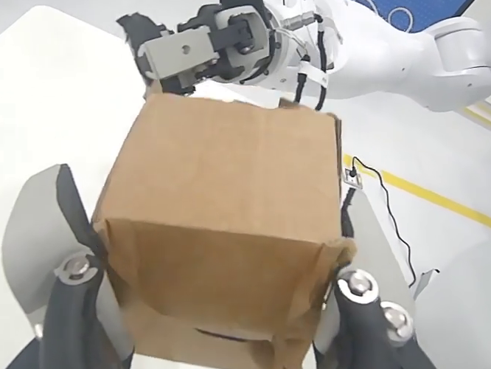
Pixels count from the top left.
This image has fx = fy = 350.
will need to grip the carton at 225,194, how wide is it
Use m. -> Approx. 0.072 m.
